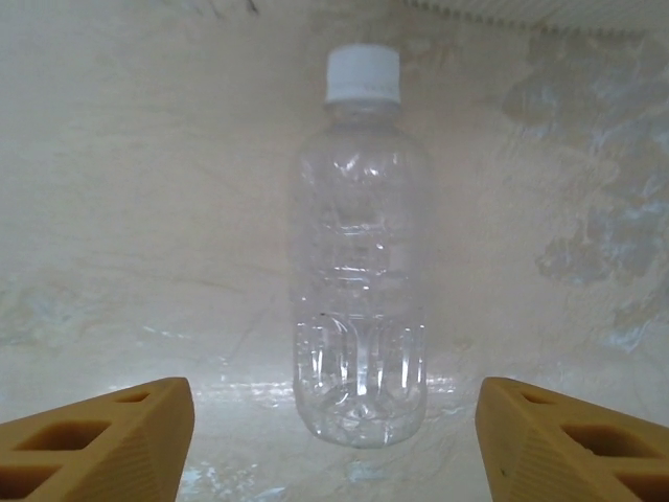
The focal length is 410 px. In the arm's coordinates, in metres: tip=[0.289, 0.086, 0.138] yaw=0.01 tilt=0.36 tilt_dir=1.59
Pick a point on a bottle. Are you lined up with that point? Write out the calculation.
Bottle: pixel (359, 224)
Where the gripper would land: (337, 315)
Offset right in the picture ≈ 0.009 m
Offset up in the picture ≈ 0.035 m
Picture right, in the arm's axes = (cos(yaw), sin(yaw)) = (cos(0.01), sin(0.01)) = (1.000, 0.010)
Picture up, in the arm's axes = (-sin(yaw), cos(yaw)) = (-0.010, 1.000)
Move = offset right × picture right + offset up × picture up = 0.009 × (1.000, 0.010) + 0.035 × (-0.010, 1.000) = (0.009, 0.035) m
Goal = tip + move = (0.289, 0.086) + (0.009, 0.035) = (0.298, 0.121) m
Distance to move = √(0.009² + 0.035²) = 0.036 m
Lined up (within 0.02 m)? 0.036 ≥ 0.02, so no
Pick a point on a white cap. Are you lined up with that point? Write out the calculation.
White cap: pixel (363, 72)
Where the gripper would land: (337, 315)
Offset right in the picture ≈ 0.010 m
Offset up in the picture ≈ 0.096 m
Picture right, in the arm's axes = (cos(yaw), sin(yaw)) = (cos(0.01), sin(0.01)) = (1.000, 0.010)
Picture up, in the arm's axes = (-sin(yaw), cos(yaw)) = (-0.010, 1.000)
Move = offset right × picture right + offset up × picture up = 0.010 × (1.000, 0.010) + 0.096 × (-0.010, 1.000) = (0.009, 0.096) m
Goal = tip + move = (0.289, 0.086) + (0.009, 0.096) = (0.298, 0.182) m
Distance to move = √(0.009² + 0.096²) = 0.096 m
Lined up (within 0.02 m)? 0.096 ≥ 0.02, so no
